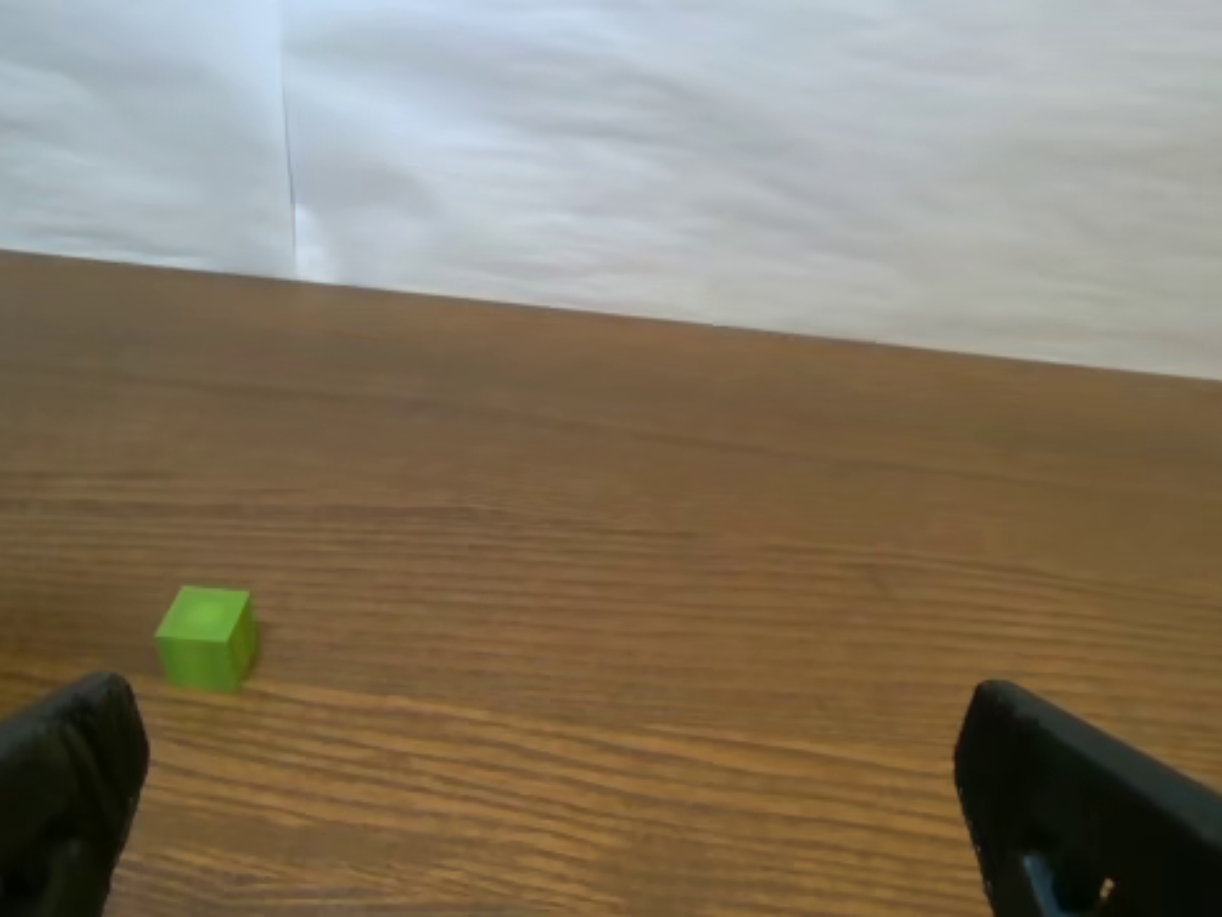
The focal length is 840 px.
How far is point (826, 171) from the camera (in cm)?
56.4
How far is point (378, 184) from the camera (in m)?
0.59
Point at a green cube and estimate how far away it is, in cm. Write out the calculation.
Position in the image: (207, 627)
Edge pixels: (156, 633), (255, 644)
Size in the image = sqrt((255 - 156)^2 + (644 - 633)^2) = 100 px
Real size: about 3.5 cm
Distance from the camera = focal length * real size / size in the image = 840 * 3.5 / 100 = 29.4 cm
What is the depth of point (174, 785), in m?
0.27
